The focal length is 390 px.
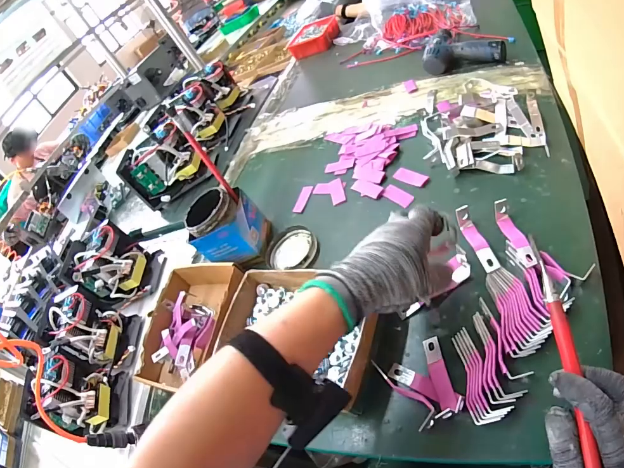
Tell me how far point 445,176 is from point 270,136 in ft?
1.571

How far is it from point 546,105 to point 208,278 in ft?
2.191

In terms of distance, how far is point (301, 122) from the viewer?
2.884ft

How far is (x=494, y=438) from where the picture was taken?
1.052 feet

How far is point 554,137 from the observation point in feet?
1.669

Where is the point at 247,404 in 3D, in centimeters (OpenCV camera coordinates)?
(-5.0, 11.8, 25.6)

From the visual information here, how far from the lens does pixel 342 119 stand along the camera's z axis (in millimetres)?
802

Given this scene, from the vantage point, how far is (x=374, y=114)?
76.0cm

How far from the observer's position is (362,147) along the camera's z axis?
27.30 inches

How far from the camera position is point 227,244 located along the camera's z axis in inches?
24.67

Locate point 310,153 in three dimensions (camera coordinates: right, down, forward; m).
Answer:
(-0.006, -0.161, 0.777)

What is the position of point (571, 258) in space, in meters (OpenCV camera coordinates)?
(0.304, 0.022, 0.387)

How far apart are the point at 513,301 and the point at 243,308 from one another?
37.3cm

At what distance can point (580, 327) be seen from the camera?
33.4 cm

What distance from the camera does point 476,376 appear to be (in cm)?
35.6

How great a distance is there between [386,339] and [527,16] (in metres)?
0.925
